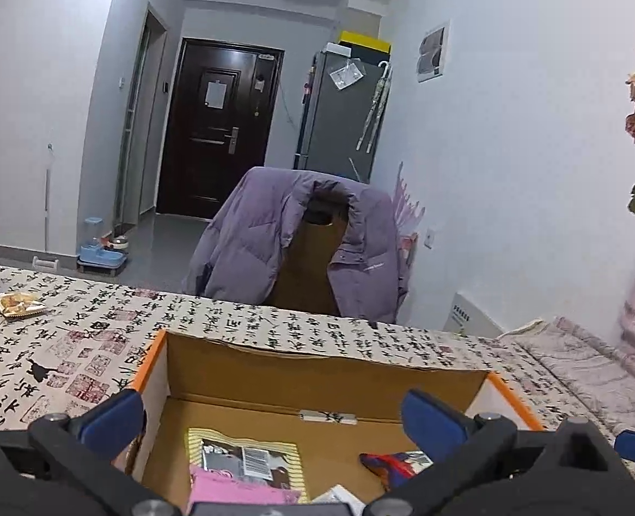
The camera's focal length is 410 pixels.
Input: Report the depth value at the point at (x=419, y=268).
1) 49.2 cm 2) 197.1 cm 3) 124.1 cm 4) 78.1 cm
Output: 2
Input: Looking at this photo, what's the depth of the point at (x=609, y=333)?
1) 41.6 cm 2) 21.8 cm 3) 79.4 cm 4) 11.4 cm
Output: 3
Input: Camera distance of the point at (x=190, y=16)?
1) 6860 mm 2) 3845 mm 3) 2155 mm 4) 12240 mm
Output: 2
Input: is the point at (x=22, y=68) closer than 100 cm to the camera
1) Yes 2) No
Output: 2
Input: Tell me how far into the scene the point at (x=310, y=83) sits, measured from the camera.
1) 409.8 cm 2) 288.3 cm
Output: 2
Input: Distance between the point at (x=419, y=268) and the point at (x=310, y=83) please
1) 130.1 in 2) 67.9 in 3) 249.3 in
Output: 2
